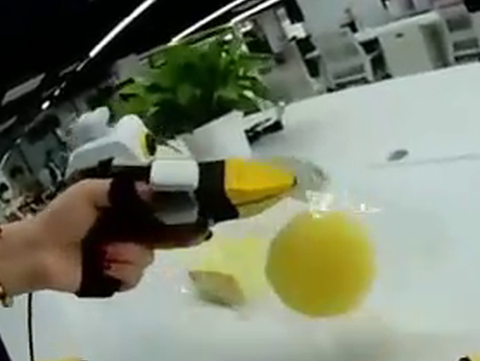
- A bar sliding in from the left side of the image would reach which one last, the round yellow block at pixel [323, 253] or the plant at pixel [204, 80]?
(A) the plant (B) the round yellow block
- (B)
- Listing them left to right as the camera sees them, which should I name first, the round yellow block at pixel [323, 253] or the plant at pixel [204, 80]?
(A) the plant (B) the round yellow block
- (A)
